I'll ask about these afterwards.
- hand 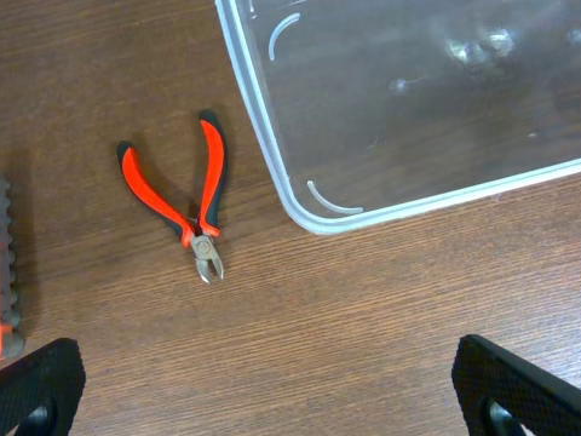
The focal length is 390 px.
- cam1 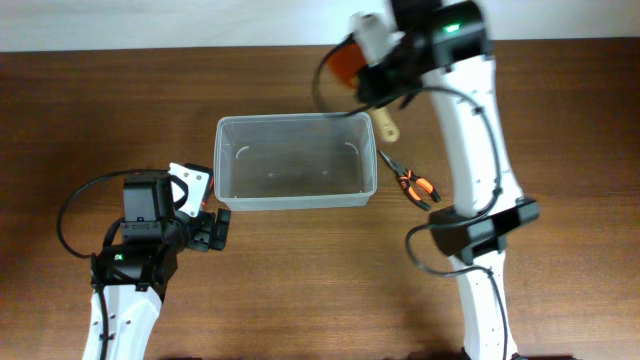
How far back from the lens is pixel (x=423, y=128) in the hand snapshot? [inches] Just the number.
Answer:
10.2
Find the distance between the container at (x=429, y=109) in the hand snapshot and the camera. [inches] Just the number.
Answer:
10.3
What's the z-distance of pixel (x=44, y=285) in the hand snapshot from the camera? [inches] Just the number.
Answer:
9.7
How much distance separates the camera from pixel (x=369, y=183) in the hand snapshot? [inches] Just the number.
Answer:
10.0
